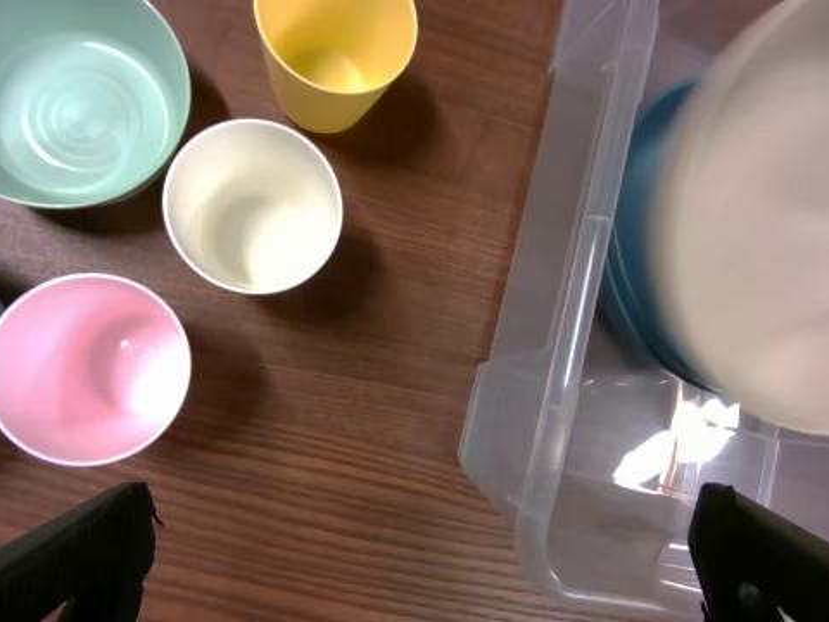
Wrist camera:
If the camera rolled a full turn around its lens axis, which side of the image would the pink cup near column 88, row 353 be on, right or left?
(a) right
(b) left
b
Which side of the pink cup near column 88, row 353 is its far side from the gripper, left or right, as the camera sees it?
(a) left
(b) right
a
